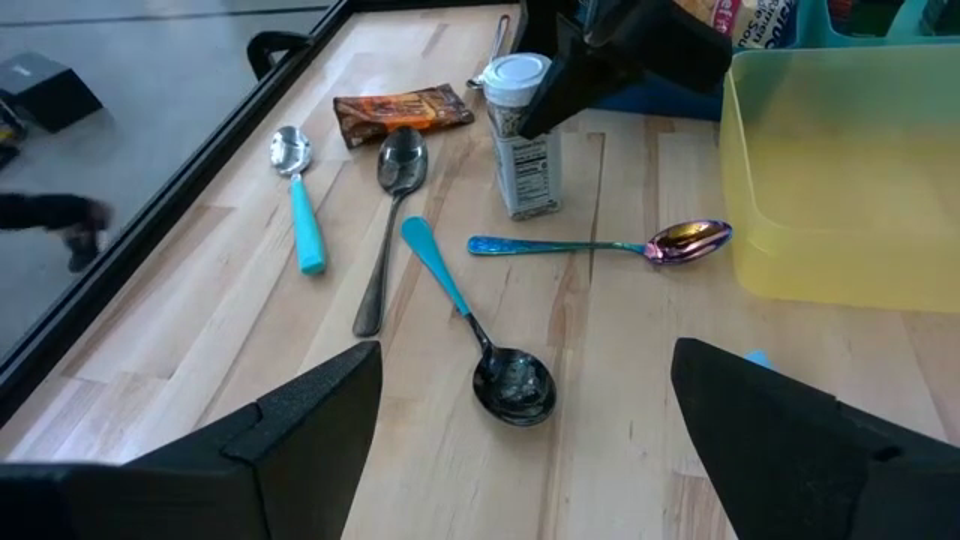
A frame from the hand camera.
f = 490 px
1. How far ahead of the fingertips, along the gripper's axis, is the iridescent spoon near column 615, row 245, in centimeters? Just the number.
22.6
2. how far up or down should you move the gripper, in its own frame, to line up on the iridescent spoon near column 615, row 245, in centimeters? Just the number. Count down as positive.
+4.0
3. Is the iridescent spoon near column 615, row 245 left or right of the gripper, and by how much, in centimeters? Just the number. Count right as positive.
+8.0
